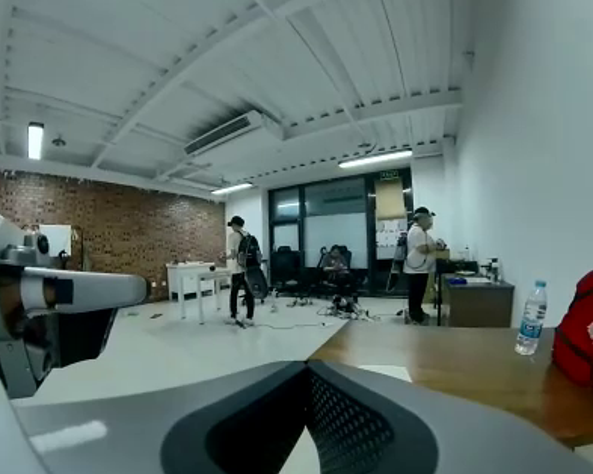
- Of pixel (353,249) and pixel (453,204), which one is farther from the camera?
(A) pixel (353,249)
(B) pixel (453,204)
- (A) pixel (353,249)
- Tell me the depth offset from pixel (260,136) to pixel (319,209).
(A) 1.32 meters
(B) 0.85 meters
(C) 2.03 meters
- (C) 2.03 meters
- How much farther into the scene does pixel (187,243) lie than pixel (394,49)?
(A) 3.37 meters
(B) 2.28 meters
- (A) 3.37 meters
- Estimate how far from the lens pixel (417,255) is.
(A) 7.97 meters
(B) 2.58 meters
(C) 4.54 meters
- (B) 2.58 meters
- How far are pixel (353,249) and pixel (319,209) from each other?
(A) 0.28 meters
(B) 1.18 meters
(C) 0.58 meters
- (B) 1.18 meters
- In three-dimensional space, how far apart are pixel (187,243) and pixel (417,255)?
(A) 2.35 meters
(B) 4.74 meters
(C) 1.17 meters
(D) 0.58 meters
- (B) 4.74 meters
- Quick check: how far is pixel (453,204) from pixel (260,136)?
(A) 4.34 meters
(B) 3.05 meters
- (B) 3.05 meters
